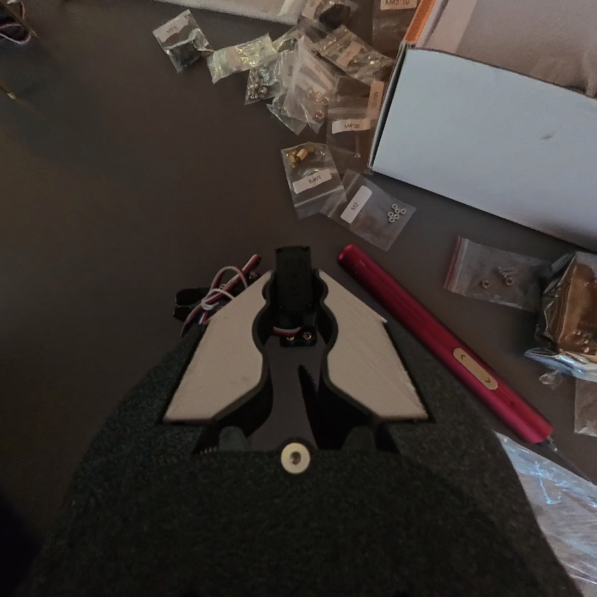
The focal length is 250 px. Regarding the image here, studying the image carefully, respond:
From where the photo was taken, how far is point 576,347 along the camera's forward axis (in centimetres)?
15.0

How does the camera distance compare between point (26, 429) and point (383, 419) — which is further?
point (26, 429)

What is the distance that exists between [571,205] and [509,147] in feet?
0.186

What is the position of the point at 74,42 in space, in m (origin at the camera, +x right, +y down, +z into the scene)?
(-0.223, -0.255, 0.249)

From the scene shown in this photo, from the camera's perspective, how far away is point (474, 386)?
0.510 ft

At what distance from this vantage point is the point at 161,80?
0.232m

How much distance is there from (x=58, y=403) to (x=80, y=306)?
7.6cm

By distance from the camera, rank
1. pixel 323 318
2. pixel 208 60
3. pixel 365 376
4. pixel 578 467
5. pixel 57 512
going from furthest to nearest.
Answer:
pixel 208 60 → pixel 57 512 → pixel 578 467 → pixel 323 318 → pixel 365 376

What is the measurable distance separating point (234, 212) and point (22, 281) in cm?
19.0

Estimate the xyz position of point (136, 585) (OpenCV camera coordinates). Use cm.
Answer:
(-2.4, 4.2, 3.7)

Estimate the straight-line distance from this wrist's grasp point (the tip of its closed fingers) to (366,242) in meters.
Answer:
0.070

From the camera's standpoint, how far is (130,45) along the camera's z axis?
242 mm

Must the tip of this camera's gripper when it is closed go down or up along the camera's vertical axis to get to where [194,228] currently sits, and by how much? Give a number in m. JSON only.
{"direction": "up", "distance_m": 0.042}

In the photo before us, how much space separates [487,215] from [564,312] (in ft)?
0.262

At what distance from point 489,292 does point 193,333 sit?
0.631 feet

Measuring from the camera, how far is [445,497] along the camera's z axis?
46mm

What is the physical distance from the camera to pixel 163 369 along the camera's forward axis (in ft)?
0.250

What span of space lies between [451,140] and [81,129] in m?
0.310

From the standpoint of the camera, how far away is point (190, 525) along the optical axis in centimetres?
4.3

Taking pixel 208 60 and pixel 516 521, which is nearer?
pixel 516 521

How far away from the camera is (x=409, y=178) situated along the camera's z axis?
186 millimetres

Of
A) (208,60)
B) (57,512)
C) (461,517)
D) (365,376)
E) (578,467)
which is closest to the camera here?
(461,517)

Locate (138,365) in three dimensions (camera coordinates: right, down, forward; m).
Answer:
(-0.122, 0.051, 0.191)

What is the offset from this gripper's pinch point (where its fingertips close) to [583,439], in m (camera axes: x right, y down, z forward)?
(0.180, 0.103, 0.005)

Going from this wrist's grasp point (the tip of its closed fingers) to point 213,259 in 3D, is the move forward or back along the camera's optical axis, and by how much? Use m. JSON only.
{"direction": "forward", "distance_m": 0.047}

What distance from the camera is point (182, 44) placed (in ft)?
0.761

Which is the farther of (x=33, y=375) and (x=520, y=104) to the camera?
(x=33, y=375)
